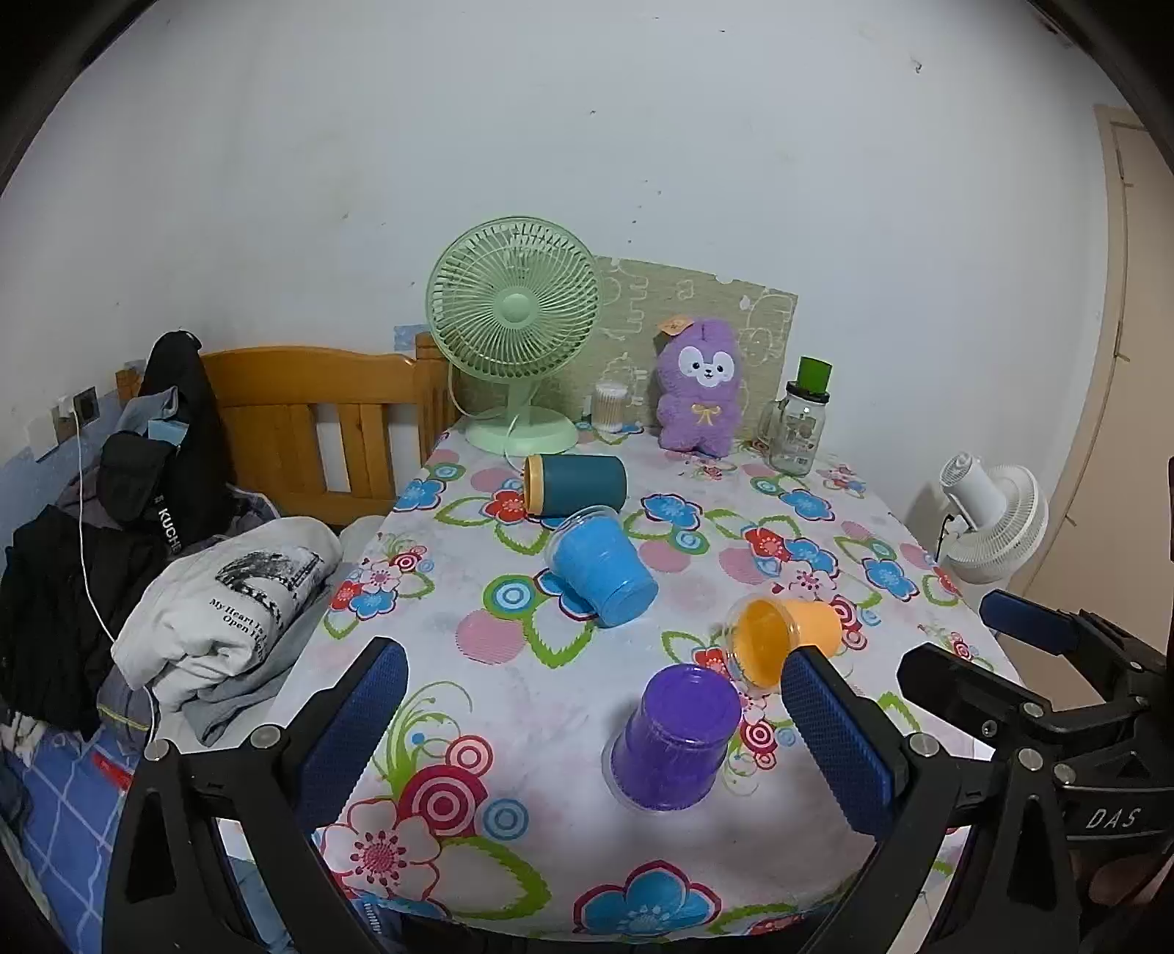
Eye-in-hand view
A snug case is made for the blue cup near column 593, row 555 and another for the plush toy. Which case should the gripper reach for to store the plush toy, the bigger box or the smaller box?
the bigger box
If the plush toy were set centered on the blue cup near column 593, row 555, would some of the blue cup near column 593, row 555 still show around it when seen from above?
no
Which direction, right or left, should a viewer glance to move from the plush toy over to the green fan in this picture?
left
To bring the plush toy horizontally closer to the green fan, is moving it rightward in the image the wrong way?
yes
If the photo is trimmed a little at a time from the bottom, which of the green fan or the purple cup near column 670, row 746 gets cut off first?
the purple cup
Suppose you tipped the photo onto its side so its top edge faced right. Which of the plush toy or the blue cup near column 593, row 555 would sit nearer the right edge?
the plush toy
